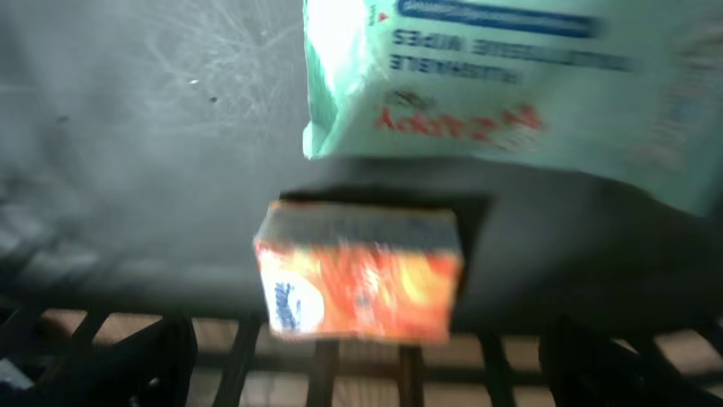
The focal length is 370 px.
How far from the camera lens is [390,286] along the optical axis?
0.435ft

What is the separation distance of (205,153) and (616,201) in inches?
6.12

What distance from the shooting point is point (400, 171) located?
0.444ft

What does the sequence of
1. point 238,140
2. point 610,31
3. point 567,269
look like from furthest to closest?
point 567,269
point 238,140
point 610,31

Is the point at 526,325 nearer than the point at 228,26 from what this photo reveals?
No

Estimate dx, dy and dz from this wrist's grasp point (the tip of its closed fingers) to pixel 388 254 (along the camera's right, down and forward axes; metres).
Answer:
(0.009, -0.016, 0.031)

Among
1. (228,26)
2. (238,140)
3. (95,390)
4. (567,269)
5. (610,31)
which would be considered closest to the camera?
(95,390)

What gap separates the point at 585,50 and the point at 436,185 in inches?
2.51

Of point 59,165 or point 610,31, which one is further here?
point 59,165

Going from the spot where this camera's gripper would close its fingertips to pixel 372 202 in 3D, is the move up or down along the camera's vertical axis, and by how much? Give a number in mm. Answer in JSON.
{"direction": "up", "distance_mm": 34}

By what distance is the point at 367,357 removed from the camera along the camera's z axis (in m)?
0.16

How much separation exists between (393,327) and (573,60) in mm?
108

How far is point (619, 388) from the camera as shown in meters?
0.07

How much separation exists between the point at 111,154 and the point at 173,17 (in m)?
0.06

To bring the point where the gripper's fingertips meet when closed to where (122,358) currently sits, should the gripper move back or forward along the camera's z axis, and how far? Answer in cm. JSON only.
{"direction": "back", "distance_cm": 2.5}

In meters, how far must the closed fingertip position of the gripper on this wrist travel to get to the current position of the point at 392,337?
0.06

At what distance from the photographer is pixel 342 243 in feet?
0.42

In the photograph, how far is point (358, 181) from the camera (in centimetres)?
13.9

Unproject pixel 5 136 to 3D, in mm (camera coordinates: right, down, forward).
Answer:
(-139, -26, 140)

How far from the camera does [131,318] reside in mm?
169

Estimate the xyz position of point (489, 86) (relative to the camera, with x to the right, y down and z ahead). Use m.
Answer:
(0.032, -0.030, 0.094)

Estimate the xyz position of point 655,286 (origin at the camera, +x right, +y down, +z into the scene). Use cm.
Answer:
(12.8, 3.6, 15.9)

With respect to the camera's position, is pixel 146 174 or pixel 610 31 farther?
pixel 146 174

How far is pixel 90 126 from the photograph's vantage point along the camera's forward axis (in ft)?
0.44

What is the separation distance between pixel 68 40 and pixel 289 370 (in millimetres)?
143

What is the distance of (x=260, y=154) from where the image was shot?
13.6 cm

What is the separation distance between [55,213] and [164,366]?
12.3 cm
